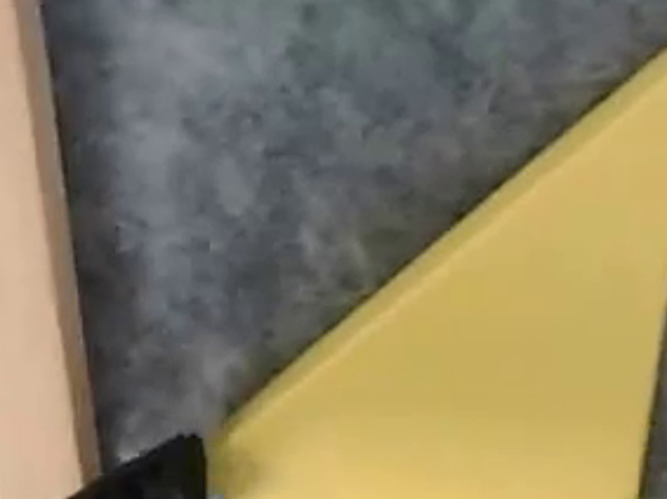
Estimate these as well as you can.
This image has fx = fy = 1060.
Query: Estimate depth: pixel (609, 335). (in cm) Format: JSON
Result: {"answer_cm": 11.1}
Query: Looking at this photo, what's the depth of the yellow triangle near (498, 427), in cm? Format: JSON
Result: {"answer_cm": 11.5}
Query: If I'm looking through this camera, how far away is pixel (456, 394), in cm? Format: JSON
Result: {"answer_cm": 11.4}
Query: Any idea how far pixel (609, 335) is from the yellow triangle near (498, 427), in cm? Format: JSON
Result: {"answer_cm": 1.5}
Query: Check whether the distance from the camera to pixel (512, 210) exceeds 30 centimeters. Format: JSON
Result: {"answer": false}
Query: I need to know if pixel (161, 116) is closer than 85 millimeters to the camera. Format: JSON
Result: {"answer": false}
